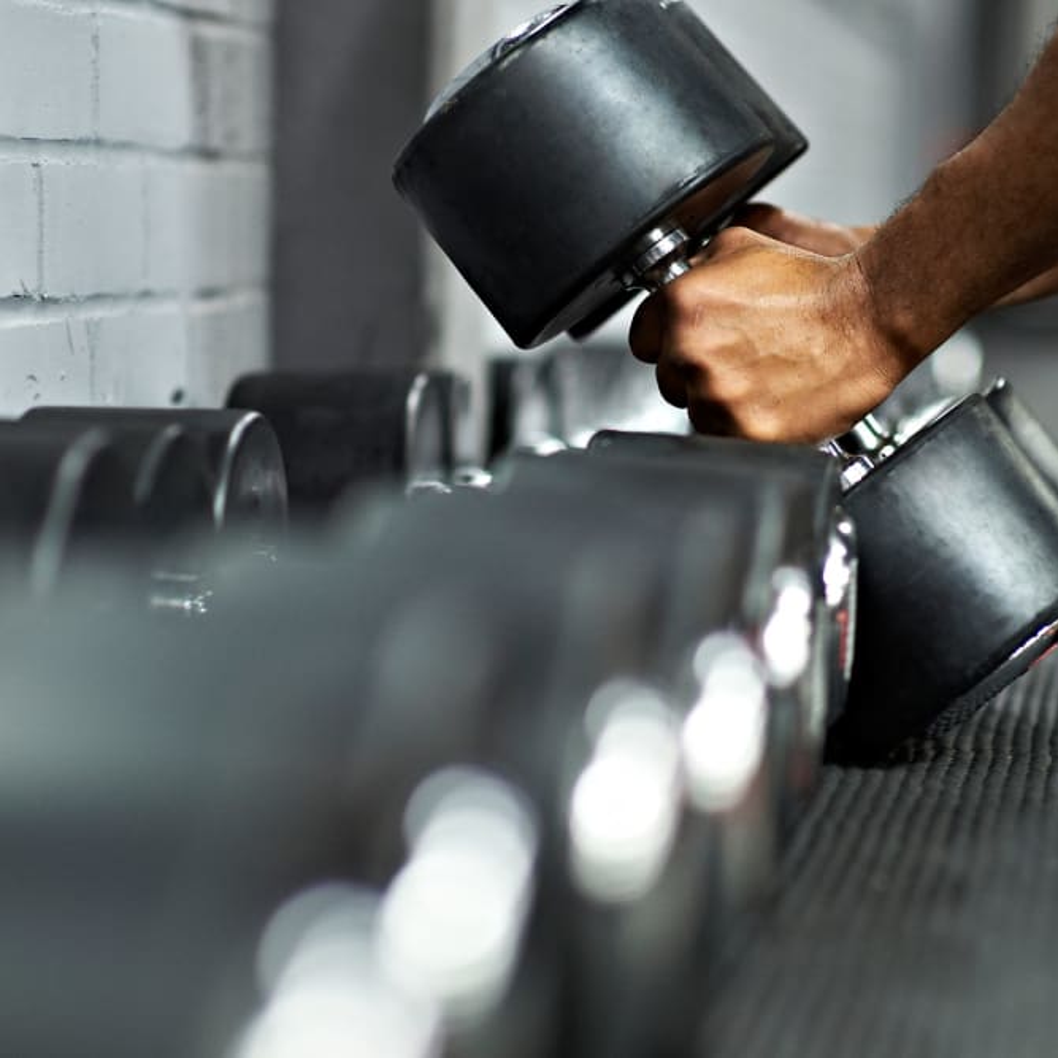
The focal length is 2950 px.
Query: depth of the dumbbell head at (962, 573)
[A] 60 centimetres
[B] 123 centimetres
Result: [B] 123 centimetres
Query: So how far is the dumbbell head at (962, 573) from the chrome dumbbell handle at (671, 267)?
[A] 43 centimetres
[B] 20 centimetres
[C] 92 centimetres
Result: [B] 20 centimetres
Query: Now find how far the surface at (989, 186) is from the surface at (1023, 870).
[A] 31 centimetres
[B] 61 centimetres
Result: [A] 31 centimetres
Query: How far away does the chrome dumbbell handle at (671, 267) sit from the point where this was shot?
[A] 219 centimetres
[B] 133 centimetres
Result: [B] 133 centimetres
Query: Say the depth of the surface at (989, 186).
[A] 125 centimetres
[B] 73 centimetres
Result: [A] 125 centimetres
